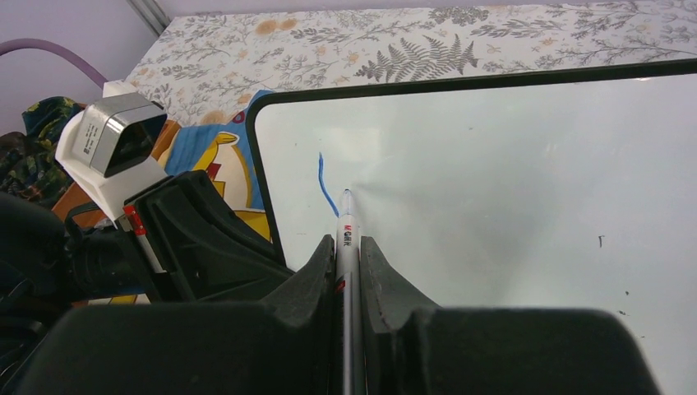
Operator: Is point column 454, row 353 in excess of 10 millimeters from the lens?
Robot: Yes.
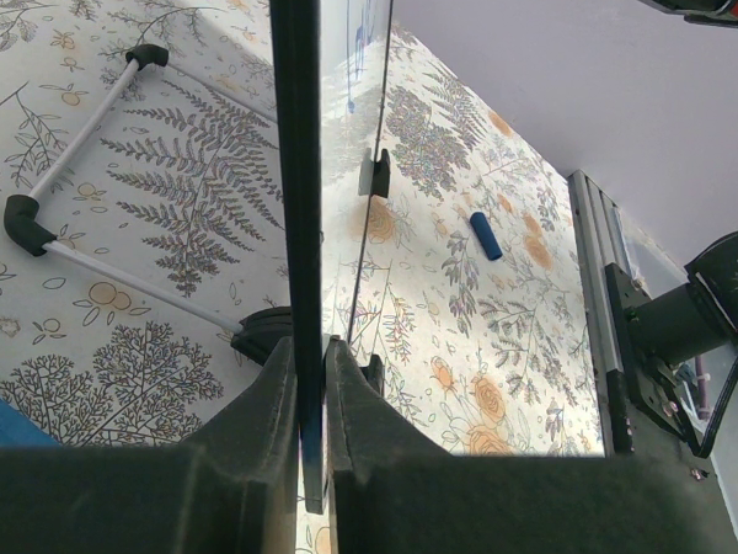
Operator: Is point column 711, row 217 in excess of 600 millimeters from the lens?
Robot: Yes.
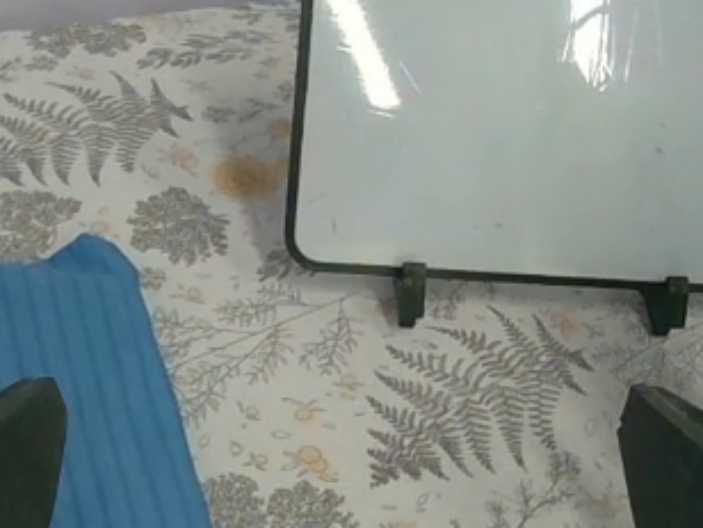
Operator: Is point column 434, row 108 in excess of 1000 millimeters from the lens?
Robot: No.
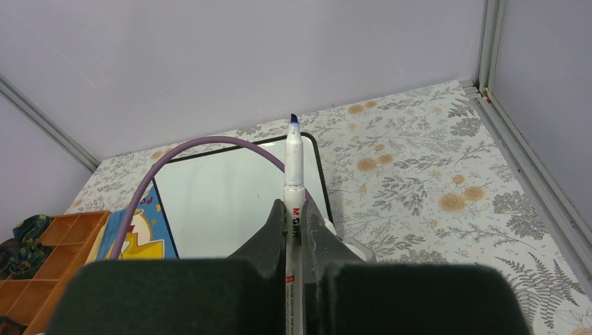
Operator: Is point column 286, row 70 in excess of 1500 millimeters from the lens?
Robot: No.
